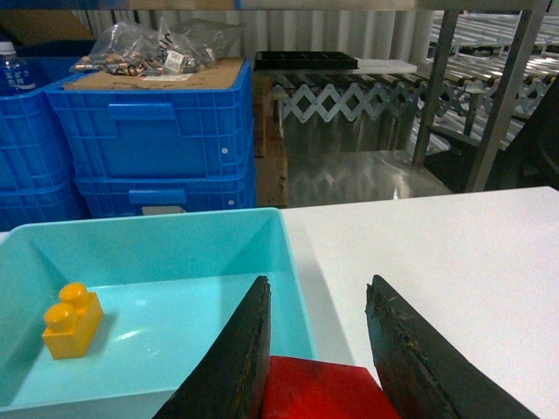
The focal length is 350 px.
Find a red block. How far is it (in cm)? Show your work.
Location: (319, 391)
Endpoints: (265, 387), (380, 387)
Apparent size = 380 - 265 = 115 px
Actual size ~ 2.6 cm
Distance = focal length * actual size / apparent size = 350 * 2.6 / 115 = 7.9 cm
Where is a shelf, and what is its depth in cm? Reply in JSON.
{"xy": [434, 87], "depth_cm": 130.7}
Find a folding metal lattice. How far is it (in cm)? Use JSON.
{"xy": [349, 97], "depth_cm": 153.3}
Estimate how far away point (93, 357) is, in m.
0.371
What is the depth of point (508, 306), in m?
0.453
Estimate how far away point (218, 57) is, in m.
0.862
